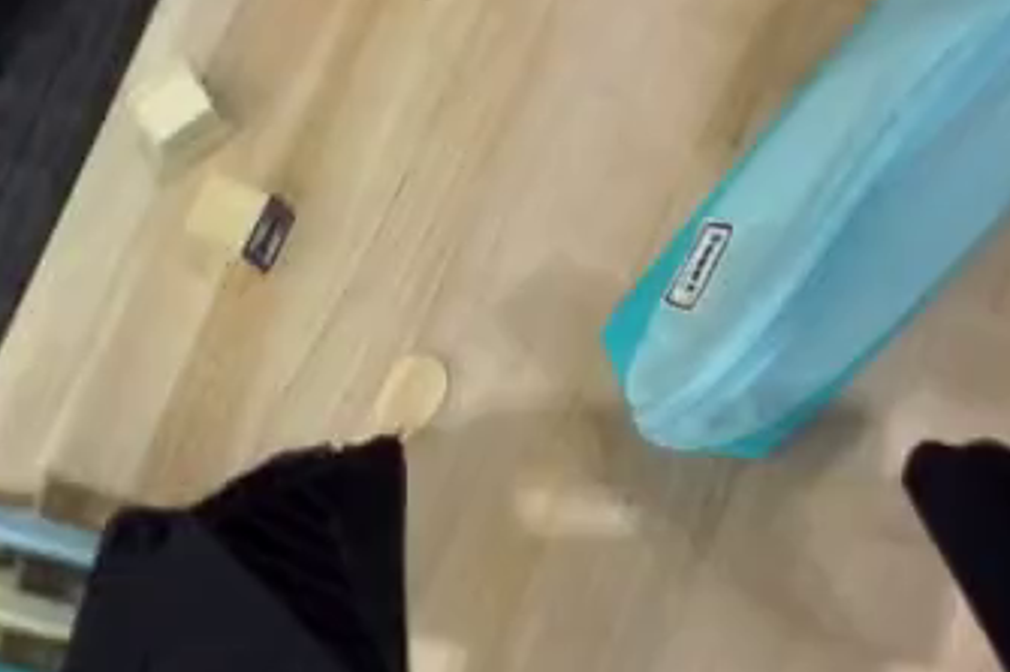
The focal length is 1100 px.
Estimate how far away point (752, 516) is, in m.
0.41
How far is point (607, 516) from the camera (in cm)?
42.0
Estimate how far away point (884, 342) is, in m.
0.39
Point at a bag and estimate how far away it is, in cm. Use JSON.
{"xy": [933, 119], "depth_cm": 32.7}
